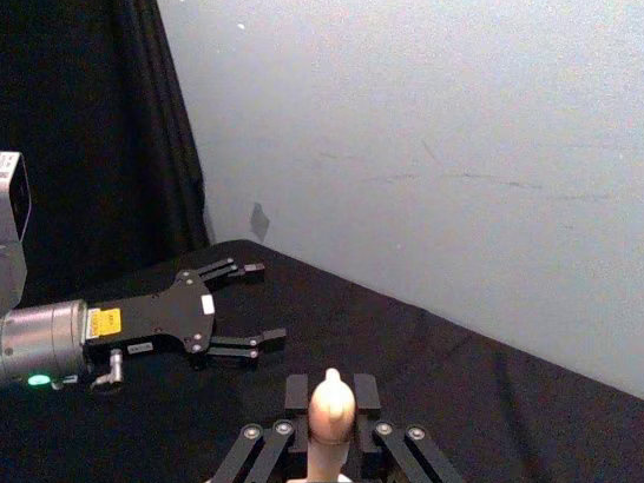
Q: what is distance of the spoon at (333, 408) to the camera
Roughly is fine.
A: ~0.14 m.
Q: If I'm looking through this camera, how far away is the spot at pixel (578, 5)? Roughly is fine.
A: ~0.35 m.
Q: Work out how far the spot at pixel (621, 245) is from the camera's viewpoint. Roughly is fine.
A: ~0.39 m.
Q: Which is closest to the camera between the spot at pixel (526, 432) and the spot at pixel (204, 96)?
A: The spot at pixel (526, 432).
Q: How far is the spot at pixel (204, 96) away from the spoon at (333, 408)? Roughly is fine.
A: ~0.81 m.
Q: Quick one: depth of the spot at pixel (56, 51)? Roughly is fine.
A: ~0.82 m.
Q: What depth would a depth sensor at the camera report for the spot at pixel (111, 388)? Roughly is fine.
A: ~0.34 m.
